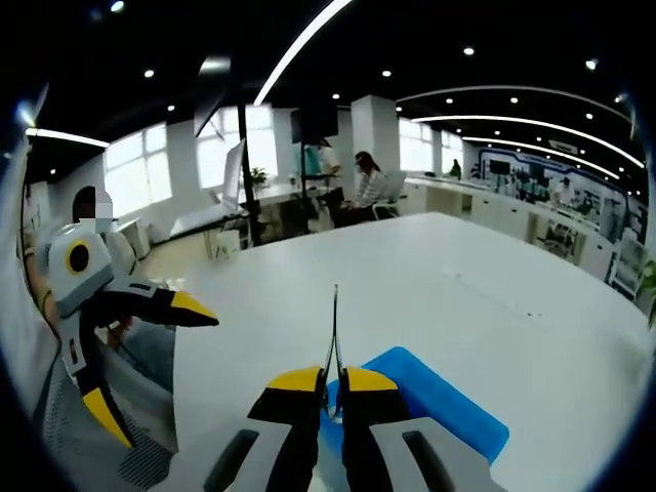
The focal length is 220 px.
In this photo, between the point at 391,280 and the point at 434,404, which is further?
the point at 391,280

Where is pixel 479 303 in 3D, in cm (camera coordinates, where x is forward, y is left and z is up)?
(34.9, -29.2, -8.1)

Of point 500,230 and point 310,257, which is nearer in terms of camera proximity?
point 310,257

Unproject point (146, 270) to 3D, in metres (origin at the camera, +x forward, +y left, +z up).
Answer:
(2.249, 2.626, -0.106)

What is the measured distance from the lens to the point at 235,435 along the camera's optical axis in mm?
44

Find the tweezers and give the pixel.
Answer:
(335, 329)

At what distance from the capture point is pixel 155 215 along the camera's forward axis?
9.971ft

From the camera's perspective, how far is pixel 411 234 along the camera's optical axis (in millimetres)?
728

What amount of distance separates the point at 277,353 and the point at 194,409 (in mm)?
147

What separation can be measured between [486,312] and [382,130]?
4146mm

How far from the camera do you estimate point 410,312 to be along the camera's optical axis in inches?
13.87

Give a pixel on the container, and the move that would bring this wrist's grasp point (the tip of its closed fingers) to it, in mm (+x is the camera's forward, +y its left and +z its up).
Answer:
(441, 411), offset (39, -111, -94)

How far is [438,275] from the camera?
45.8 centimetres

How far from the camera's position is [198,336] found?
30.3 cm

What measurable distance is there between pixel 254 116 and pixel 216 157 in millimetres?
1094

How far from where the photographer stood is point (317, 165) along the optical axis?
5.524 feet

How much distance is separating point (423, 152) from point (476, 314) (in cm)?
575.0

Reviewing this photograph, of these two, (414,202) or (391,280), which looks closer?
(391,280)

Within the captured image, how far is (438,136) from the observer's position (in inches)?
186.55
